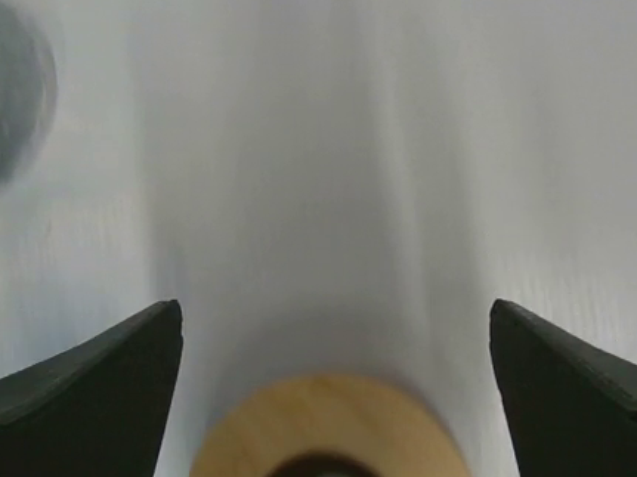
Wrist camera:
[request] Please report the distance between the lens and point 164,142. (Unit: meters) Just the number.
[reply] 0.277
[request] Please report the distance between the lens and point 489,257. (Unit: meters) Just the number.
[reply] 0.241
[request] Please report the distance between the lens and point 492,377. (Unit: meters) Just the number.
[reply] 0.236
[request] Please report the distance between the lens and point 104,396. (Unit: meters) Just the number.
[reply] 0.102
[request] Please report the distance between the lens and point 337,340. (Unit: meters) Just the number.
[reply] 0.251
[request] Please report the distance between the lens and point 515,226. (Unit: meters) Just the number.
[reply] 0.239
